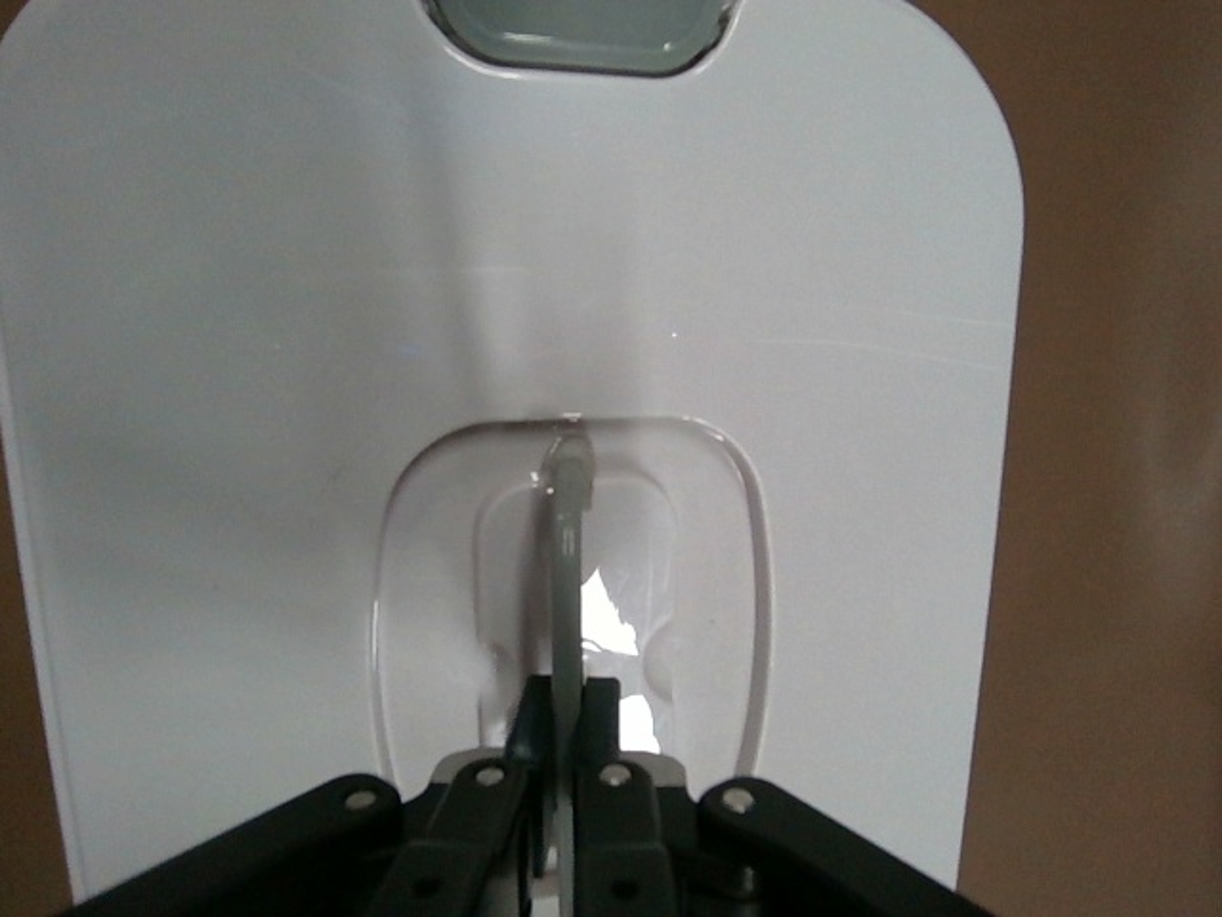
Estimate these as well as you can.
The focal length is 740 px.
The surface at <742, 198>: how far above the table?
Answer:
167 millimetres
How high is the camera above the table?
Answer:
335 millimetres
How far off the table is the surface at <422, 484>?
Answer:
164 millimetres
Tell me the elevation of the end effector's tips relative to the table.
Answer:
186 millimetres
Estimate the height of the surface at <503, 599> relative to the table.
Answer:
166 millimetres
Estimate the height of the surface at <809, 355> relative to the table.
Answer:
164 millimetres
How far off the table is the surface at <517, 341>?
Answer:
166 millimetres
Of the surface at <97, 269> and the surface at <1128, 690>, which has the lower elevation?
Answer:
the surface at <1128, 690>
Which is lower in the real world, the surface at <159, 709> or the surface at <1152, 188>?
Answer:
the surface at <1152, 188>
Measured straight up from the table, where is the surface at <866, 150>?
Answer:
169 millimetres
